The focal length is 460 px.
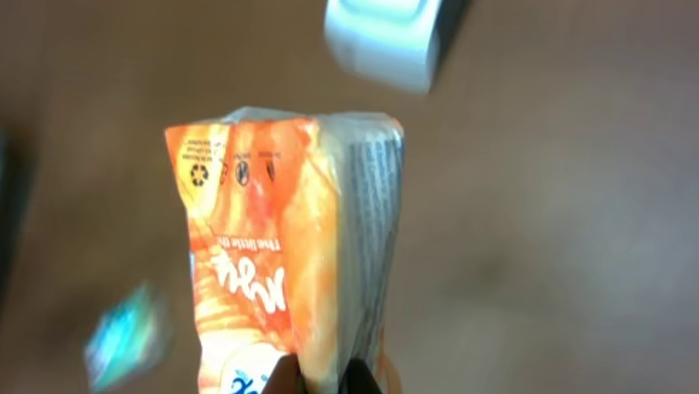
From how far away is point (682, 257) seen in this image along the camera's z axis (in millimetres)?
293

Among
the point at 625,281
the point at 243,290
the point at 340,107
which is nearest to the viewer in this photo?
the point at 243,290

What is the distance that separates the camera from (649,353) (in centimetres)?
28.8

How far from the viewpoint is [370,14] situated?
0.336 meters

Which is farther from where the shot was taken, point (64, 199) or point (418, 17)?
point (64, 199)

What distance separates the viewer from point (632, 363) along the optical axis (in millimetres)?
289

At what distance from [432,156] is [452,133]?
0.077 feet

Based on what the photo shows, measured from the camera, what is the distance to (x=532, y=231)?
1.078ft

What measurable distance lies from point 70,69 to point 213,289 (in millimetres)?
576

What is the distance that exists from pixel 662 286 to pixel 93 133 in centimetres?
55.6

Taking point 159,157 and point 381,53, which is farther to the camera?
point 159,157

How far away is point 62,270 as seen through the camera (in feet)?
1.619

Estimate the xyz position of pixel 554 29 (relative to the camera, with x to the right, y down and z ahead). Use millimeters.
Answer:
(154, -126, 356)

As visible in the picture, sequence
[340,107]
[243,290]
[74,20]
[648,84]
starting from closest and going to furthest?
[243,290] < [648,84] < [340,107] < [74,20]

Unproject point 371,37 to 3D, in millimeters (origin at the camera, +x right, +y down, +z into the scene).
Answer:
(16, -114, 337)

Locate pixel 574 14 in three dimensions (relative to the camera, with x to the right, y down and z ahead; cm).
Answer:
(16.8, -13.6, 35.3)

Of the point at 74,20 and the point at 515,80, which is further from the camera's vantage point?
the point at 74,20

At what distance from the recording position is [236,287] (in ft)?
0.361

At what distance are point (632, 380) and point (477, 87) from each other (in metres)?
0.228

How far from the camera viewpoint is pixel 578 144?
33.1cm

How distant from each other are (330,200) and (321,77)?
0.368 meters

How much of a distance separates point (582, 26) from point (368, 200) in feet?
1.114

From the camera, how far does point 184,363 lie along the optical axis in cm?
40.9
